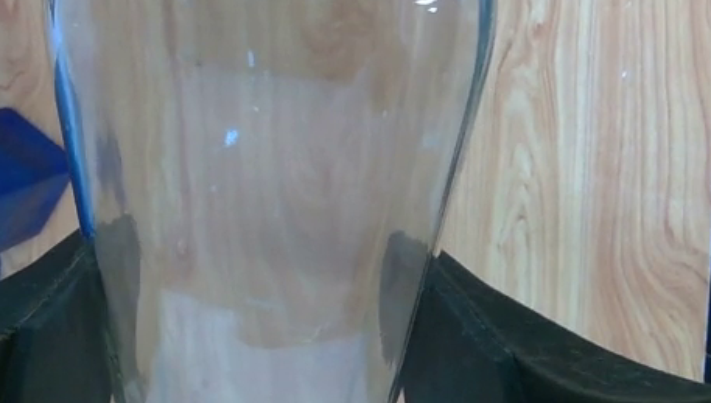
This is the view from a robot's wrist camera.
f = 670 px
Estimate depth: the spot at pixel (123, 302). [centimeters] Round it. 11
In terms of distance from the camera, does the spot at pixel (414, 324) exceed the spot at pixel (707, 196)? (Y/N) N
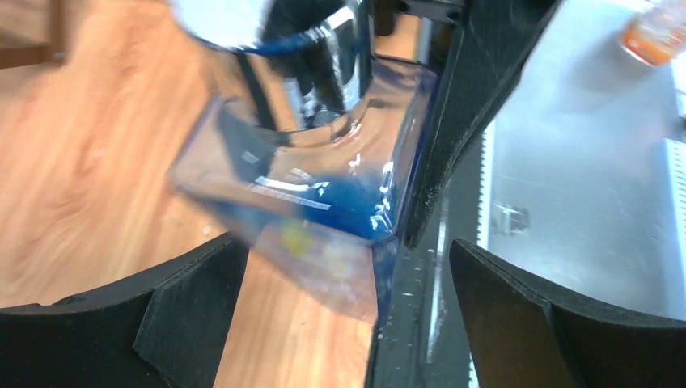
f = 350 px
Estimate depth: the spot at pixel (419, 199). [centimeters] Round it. 10
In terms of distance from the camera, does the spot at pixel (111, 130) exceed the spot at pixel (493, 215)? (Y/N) N
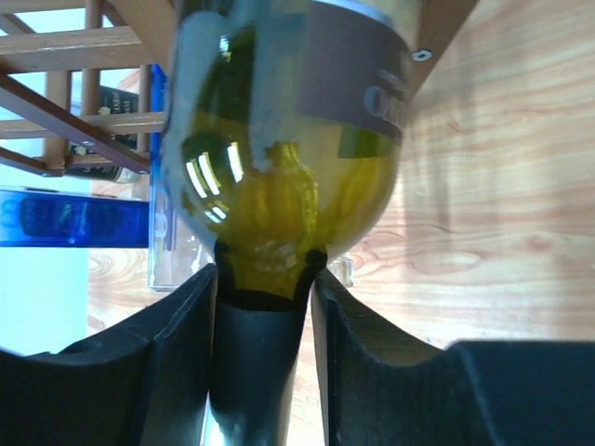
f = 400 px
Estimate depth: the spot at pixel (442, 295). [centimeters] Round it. 25
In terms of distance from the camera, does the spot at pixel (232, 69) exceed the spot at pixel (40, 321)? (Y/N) N
